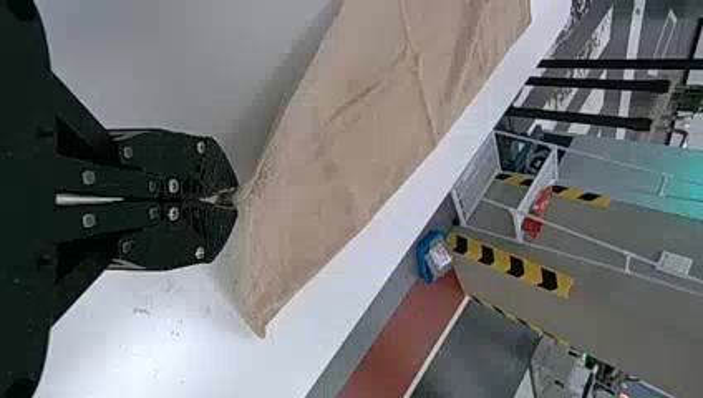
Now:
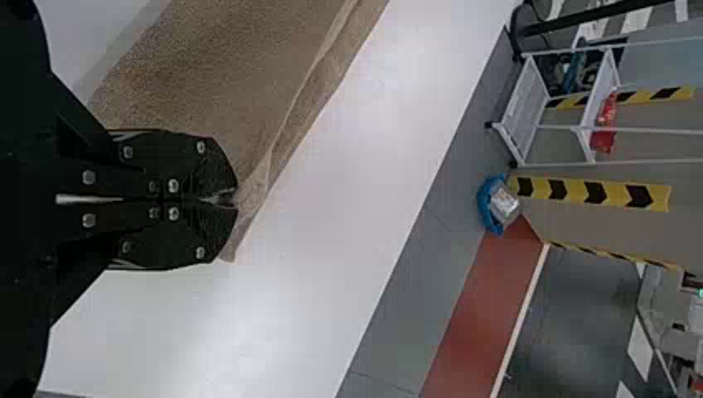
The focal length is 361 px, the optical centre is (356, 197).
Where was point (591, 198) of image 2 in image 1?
[511, 270]
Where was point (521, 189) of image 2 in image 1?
[457, 247]
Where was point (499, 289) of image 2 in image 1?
[417, 330]
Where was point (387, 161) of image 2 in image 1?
[350, 277]
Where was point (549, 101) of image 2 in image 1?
[499, 174]
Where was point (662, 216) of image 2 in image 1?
[563, 301]
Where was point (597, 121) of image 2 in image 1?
[532, 208]
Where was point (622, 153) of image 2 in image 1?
[545, 240]
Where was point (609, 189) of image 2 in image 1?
[527, 267]
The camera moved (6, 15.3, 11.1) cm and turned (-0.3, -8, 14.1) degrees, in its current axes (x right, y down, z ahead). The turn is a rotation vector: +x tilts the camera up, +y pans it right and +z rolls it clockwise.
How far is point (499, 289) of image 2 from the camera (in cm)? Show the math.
Same point in image 1: (417, 330)
Lens distortion: small
Corrected for the turn = (417, 330) rotated by (0.3, 8, -14.1) degrees = (502, 307)
Shift in y = 307 - 289 = 18 px
Pixels from centre = 307 - 197 = 110 px
Depth = (focal length * move down - pixels from centre * move ahead) / shift = (361 * 15.3 - 110 * 11.1) / 18 = (5523.3 - 1221) / 18 = 4302.3 / 18 = 239.0 cm
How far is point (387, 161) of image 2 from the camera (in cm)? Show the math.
Same point in image 1: (350, 277)
Lens distortion: small
Corrected for the turn = (350, 277) rotated by (0.3, 8, -14.1) degrees = (420, 269)
Shift in y = 269 - 161 = 108 px
Pixels from centre = 269 - 197 = 72 px
Depth = (focal length * move down - pixels from centre * move ahead) / shift = (361 * 15.3 - 72 * 11.1) / 108 = (5523.3 - 799.2) / 108 = 4724.1 / 108 = 43.7 cm
